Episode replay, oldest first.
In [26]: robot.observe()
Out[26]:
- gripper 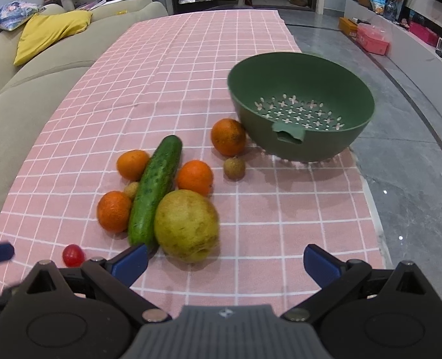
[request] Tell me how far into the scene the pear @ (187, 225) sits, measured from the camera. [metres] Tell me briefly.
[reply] Close to 0.193 meters.
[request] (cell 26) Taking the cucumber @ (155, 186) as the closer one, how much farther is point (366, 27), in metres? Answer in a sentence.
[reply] Point (366, 27) is 1.202 meters farther back.
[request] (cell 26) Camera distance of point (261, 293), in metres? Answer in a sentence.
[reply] That's 0.206 meters.
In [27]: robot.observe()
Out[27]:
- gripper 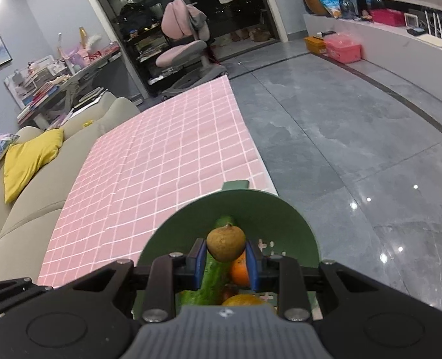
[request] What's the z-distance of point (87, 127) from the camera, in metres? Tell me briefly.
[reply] Maybe 1.153 meters.
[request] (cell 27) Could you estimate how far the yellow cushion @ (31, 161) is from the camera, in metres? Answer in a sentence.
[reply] That's 0.991 meters.
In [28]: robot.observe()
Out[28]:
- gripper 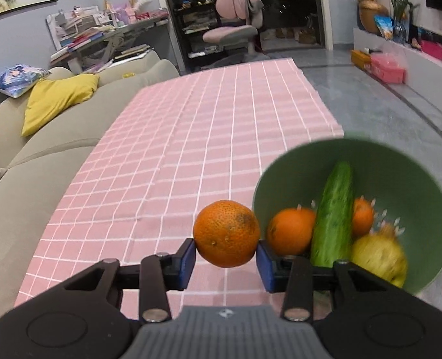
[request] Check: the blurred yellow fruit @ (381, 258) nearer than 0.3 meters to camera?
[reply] yes
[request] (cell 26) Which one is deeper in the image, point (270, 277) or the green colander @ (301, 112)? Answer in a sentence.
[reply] The farther one is the green colander @ (301, 112).
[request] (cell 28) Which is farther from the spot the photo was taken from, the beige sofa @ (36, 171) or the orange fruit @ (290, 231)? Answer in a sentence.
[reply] The beige sofa is more distant.
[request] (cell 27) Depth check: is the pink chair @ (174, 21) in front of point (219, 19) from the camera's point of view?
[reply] yes
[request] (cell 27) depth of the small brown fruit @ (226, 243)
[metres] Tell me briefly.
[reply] About 0.133 meters from the camera.
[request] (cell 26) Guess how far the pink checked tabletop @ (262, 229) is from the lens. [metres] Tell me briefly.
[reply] Around 0.247 meters.
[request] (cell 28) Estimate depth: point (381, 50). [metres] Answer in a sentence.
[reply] The camera is 1.571 meters from point (381, 50).
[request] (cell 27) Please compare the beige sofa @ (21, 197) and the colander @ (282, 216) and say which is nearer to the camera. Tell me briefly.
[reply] The colander, it seems.
